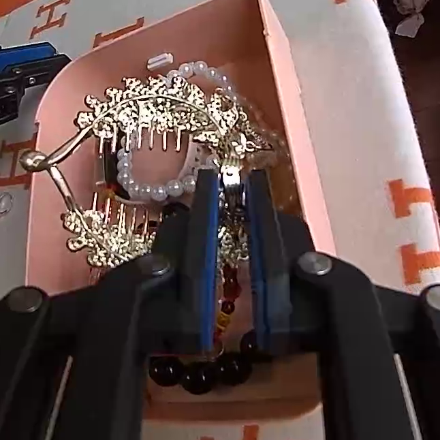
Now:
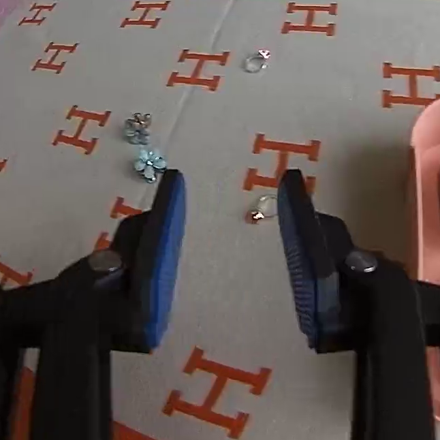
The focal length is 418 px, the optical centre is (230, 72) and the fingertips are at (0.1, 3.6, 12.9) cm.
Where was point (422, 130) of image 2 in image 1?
[47, 102]
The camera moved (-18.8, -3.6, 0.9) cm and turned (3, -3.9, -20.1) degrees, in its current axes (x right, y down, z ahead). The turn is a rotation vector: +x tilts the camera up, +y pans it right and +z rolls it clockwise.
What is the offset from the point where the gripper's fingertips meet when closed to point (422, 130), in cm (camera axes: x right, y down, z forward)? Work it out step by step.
Match in image 1: (47, 102)
Lens distortion: too large to triangulate
Depth: about 21.9 cm
Right of the camera: about 11.0 cm
Down from the camera: about 3.3 cm
Offset = (right, down, depth) - fingertips = (11.0, 3.3, 21.9) - (0.1, 3.6, 12.9) = (10.9, -0.3, 9.0) cm
Between the fingers? no
